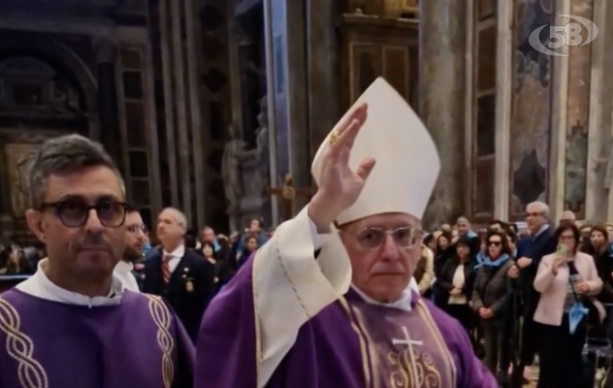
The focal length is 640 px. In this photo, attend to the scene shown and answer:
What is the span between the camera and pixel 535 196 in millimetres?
8195

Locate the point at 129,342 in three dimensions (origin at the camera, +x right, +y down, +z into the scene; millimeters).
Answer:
(-500, 420, 1816)

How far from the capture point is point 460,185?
9.45 m

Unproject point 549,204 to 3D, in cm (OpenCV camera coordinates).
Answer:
(299, 13, 792)

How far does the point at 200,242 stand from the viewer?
33.6 ft

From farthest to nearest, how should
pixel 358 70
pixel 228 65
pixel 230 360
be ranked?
1. pixel 228 65
2. pixel 358 70
3. pixel 230 360

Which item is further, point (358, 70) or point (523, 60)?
point (358, 70)

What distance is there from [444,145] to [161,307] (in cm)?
791

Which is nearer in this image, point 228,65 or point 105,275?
point 105,275

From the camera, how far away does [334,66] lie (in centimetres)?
1260

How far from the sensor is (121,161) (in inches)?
751

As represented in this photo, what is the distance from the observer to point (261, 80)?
16734mm

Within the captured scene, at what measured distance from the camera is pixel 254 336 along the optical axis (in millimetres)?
1665

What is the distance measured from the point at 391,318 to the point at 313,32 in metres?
10.9

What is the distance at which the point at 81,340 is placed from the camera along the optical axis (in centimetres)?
175

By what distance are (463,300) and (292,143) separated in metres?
6.65

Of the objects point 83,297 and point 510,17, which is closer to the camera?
point 83,297

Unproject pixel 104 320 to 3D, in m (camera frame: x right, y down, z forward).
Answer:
(-0.57, 0.35, 1.80)

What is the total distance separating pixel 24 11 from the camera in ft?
62.1

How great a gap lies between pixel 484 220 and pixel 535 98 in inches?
73.1

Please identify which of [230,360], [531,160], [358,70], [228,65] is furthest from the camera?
[228,65]

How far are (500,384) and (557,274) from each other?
4.68 feet

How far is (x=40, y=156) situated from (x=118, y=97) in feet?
59.9
